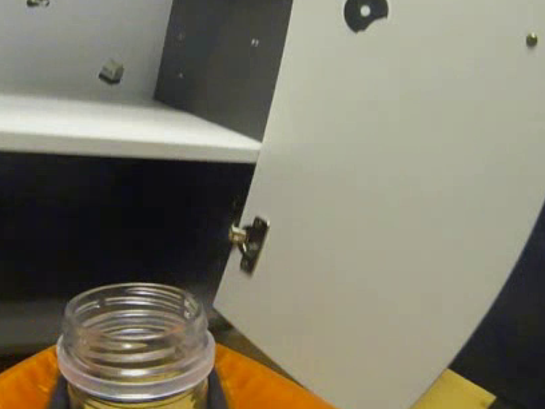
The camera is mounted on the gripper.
Could you estimate how far the spot at (258, 132) is from the camera? Approximately 416 mm.
Estimate the distance that separates the spot at (32, 90) and the spot at (414, 182). Approximately 473 mm.
Distance from the spot at (317, 75) to the spot at (119, 322)? Approximately 296 mm.
what's the real distance the spot at (7, 169) to the spot at (194, 137) Approximately 285 mm.
How far away does the spot at (7, 169) sit from the point where this was shot? Approximately 464 mm.
How far away does the spot at (317, 75) sit from the point where this was shot? Approximately 347 mm.
Which is farther away in this picture, the spot at (119, 322) or the spot at (32, 90)? The spot at (32, 90).
